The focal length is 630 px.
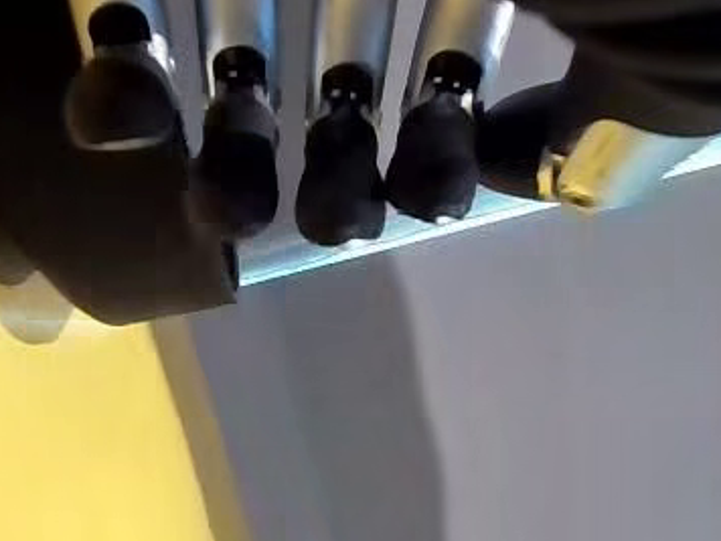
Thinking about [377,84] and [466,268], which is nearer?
[377,84]

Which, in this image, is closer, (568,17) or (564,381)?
(568,17)

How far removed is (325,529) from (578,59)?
36.86 inches

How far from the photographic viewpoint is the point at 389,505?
0.93 m

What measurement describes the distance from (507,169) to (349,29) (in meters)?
0.04

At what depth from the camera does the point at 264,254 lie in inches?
30.82

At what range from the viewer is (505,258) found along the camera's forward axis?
85.1 centimetres

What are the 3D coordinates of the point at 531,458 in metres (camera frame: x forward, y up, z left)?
(0.955, -0.279, -0.250)

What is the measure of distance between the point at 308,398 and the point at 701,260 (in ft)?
1.86

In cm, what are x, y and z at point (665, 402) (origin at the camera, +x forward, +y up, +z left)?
(97.3, -19.4, -44.3)

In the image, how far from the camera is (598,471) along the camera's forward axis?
986mm

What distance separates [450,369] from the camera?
885mm

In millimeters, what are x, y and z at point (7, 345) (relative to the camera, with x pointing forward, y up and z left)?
(131, -16, 77)

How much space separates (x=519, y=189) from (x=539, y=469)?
0.94m

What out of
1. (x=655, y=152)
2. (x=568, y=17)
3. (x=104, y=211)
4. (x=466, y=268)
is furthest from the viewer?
(x=466, y=268)

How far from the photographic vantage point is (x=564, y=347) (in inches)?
35.81

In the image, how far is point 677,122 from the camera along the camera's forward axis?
0.08 metres

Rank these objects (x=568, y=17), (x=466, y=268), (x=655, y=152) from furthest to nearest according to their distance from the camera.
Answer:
(x=466, y=268), (x=655, y=152), (x=568, y=17)

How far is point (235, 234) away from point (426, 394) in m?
0.82

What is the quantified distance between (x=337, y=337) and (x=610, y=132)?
0.76 metres

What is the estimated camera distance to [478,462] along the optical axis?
93.9 centimetres

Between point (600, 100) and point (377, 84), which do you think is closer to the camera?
point (600, 100)

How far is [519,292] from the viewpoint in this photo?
869 mm
